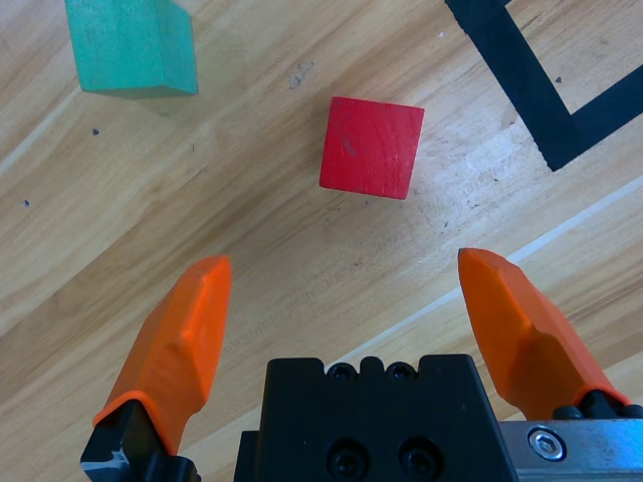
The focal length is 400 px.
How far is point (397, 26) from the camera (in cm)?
19.4
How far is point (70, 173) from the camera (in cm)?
23.3
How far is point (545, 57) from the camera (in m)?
0.190
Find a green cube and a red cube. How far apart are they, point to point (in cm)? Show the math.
Green cube: pixel (132, 45), depth ~ 17.1 cm
Red cube: pixel (371, 148), depth ~ 17.1 cm
Offset across the image ~ 11.3 cm
Depth offset = 17.1 - 17.1 = 0.0 cm
Distance = sqrt(offset across the image**2 + depth offset**2) = sqrt(11.3**2 + 0.0**2) = 11.3 cm
